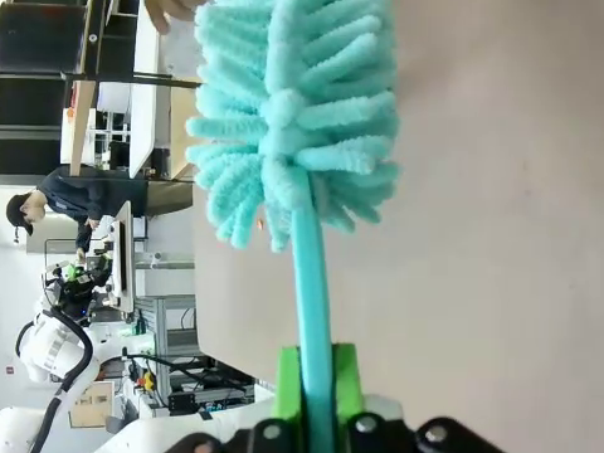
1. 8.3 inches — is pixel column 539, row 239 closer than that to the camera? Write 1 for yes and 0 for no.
0
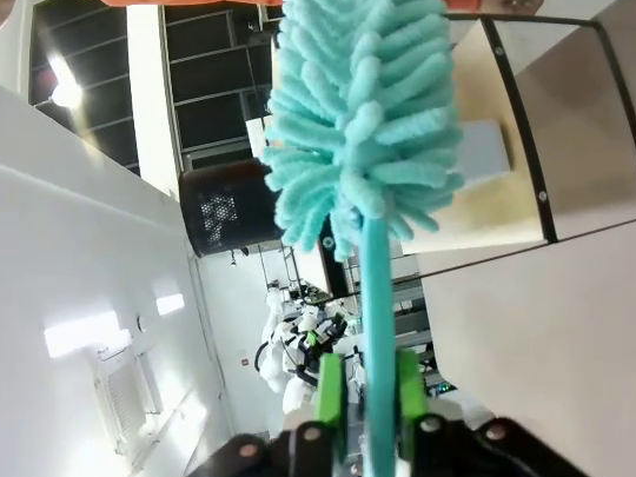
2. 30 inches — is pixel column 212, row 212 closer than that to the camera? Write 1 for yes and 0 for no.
1
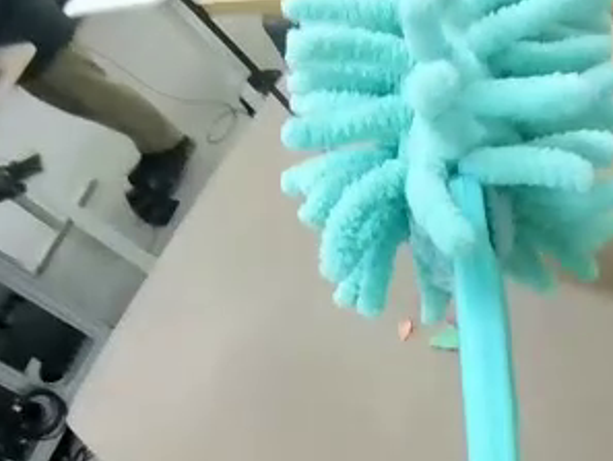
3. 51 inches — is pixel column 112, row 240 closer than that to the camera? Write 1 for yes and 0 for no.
0
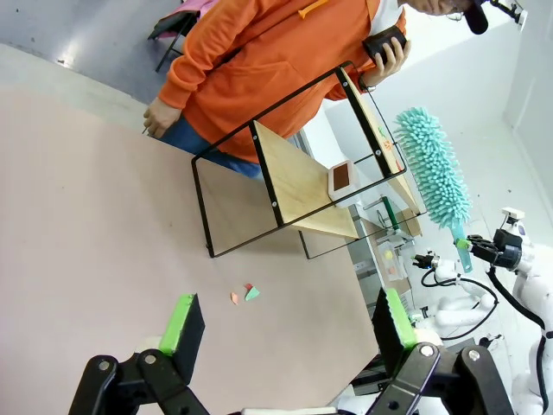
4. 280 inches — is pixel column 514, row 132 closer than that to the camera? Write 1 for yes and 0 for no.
1
